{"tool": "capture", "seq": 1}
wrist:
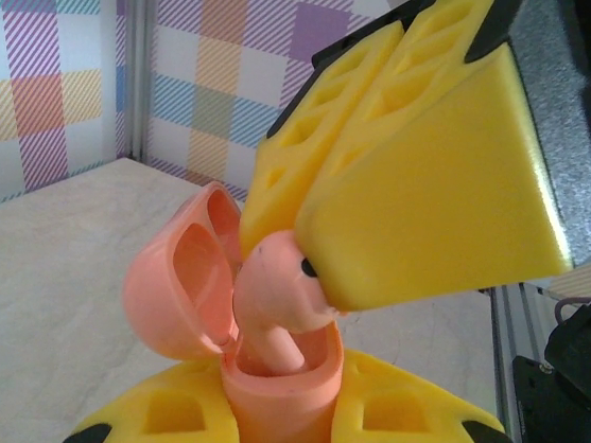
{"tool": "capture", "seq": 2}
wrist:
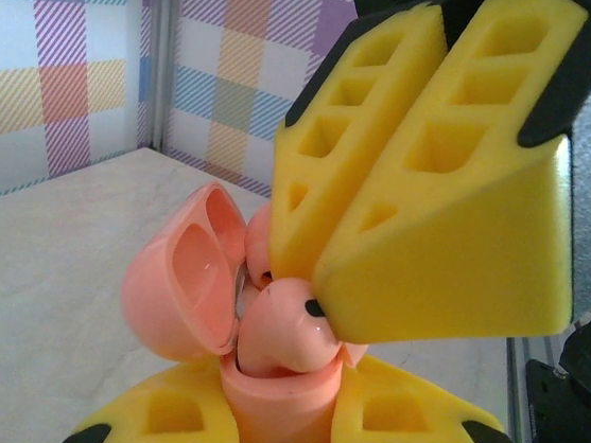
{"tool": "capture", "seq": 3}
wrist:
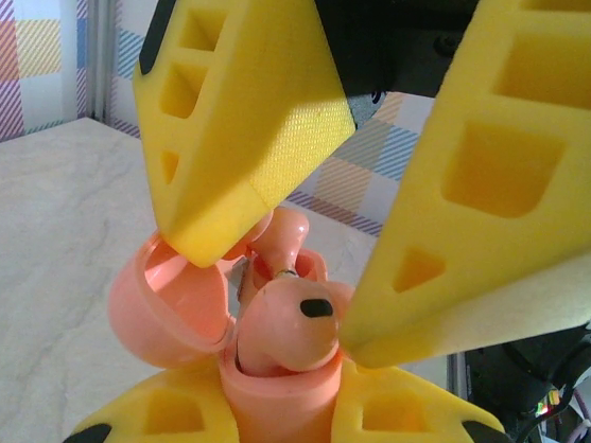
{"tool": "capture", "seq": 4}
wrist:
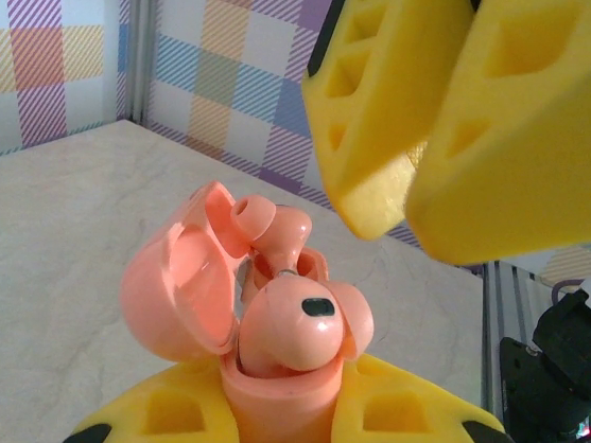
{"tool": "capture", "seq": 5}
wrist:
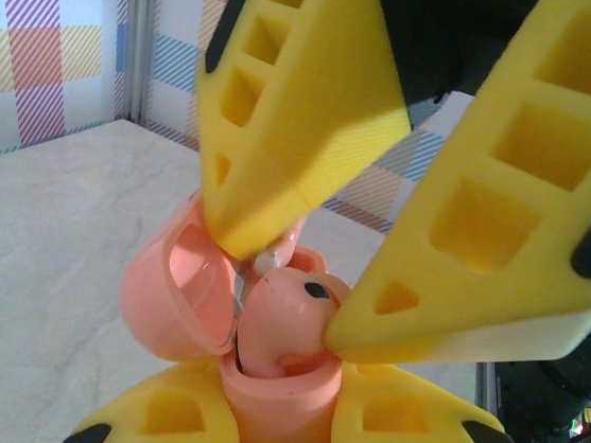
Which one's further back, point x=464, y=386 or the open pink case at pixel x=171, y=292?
It would be point x=464, y=386.
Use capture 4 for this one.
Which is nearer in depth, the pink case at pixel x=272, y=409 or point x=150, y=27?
the pink case at pixel x=272, y=409
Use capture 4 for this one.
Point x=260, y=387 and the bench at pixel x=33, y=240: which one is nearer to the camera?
Point x=260, y=387, by the look of it.
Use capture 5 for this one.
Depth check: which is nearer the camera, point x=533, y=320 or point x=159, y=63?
Point x=533, y=320 is the nearer one.
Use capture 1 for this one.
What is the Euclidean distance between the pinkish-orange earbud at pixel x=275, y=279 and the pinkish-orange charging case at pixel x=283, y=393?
The distance is about 19 mm.
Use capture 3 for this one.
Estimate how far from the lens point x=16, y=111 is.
Its depth is about 660 mm.
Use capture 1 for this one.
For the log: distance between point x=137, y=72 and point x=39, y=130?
approx 223 mm
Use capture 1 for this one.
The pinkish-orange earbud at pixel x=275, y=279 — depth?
Roughly 57 mm from the viewpoint.
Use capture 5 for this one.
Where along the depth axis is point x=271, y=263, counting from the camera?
Depth: 88 mm.
